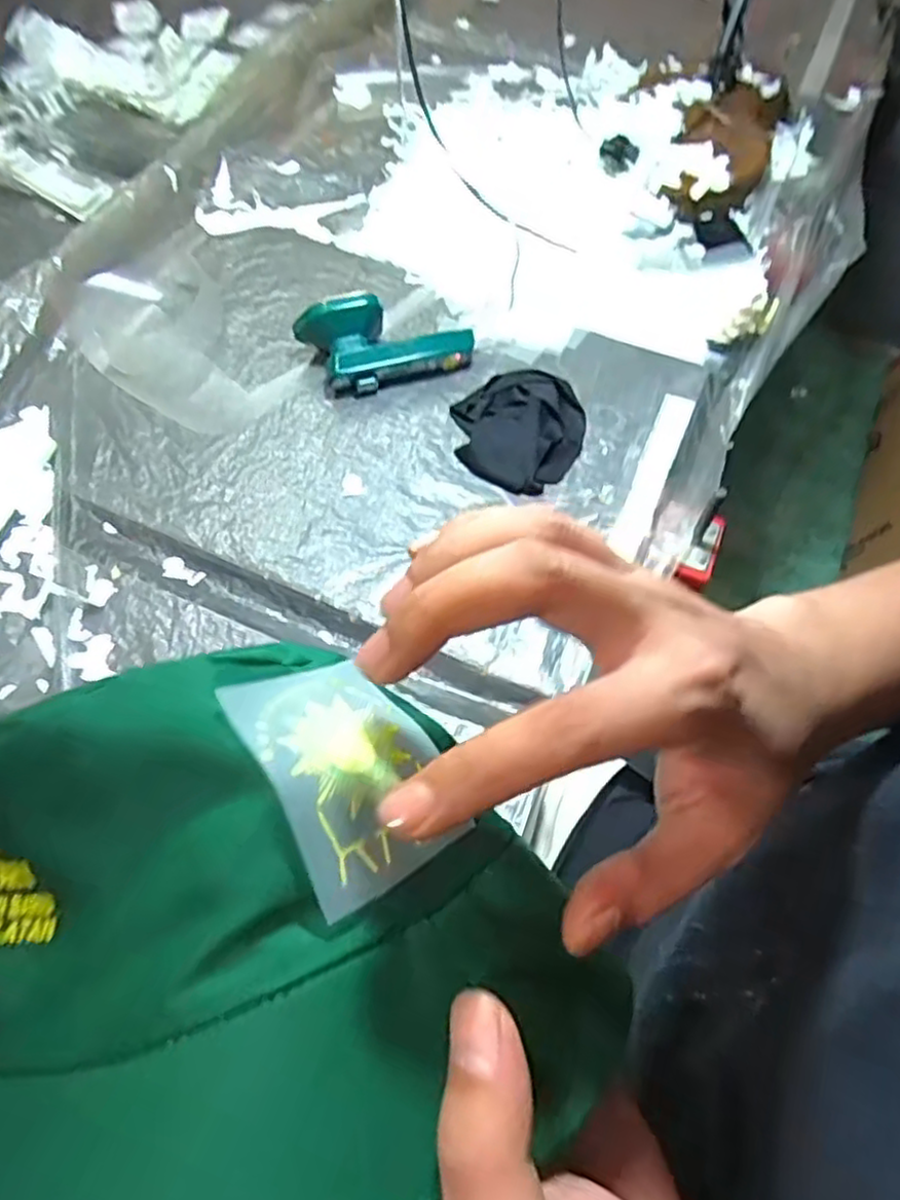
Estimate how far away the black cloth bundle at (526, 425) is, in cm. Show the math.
Edges: (449, 415), (585, 415)
Real span parallel to the image plane ≈ 14.2 cm
Span in the image = 585 - 449 = 136 px
Focal length ≈ 720 px
Depth = focal length · real span / span in the image = 720 · 14.2 / 136 = 75.2 cm
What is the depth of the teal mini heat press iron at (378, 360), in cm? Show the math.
Edges: (326, 371), (473, 331)
Real span parallel to the image plane ≈ 16.4 cm
Span in the image = √((473 - 326)² + (371 - 331)²) = 152 px
Depth = focal length · real span / span in the image = 720 · 16.4 / 152 = 77.7 cm
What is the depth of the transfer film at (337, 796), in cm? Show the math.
Edges: (244, 683), (357, 912)
Real span parallel to the image plane ≈ 7.1 cm
Span in the image = √((357 - 244)² + (912 - 683)²) = 255 px
Depth = focal length · real span / span in the image = 720 · 7.1 / 255 = 20.0 cm
